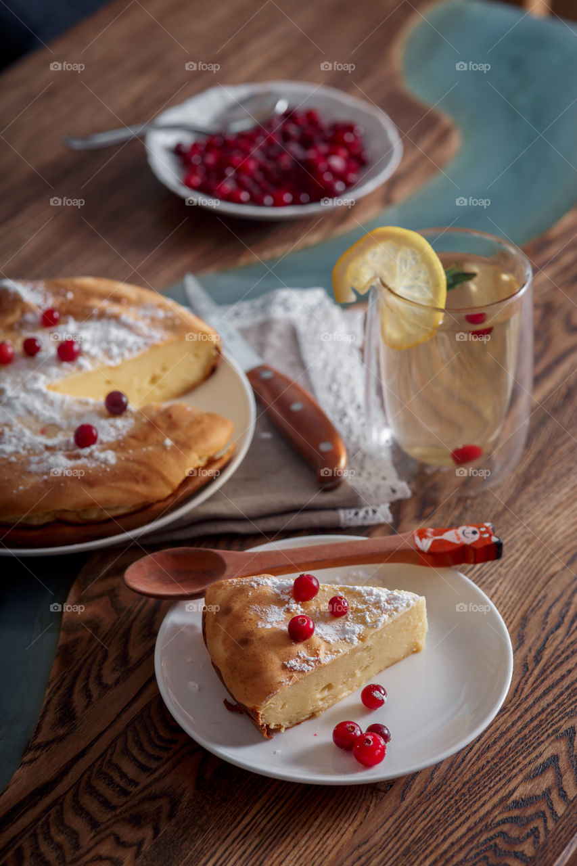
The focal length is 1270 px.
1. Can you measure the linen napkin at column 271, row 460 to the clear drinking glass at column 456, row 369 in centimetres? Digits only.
11.6
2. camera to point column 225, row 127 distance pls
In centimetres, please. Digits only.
90.0
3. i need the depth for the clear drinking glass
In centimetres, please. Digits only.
63.7
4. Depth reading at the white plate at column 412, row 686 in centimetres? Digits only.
57.1
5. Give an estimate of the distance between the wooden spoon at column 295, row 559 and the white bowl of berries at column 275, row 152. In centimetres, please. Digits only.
36.2
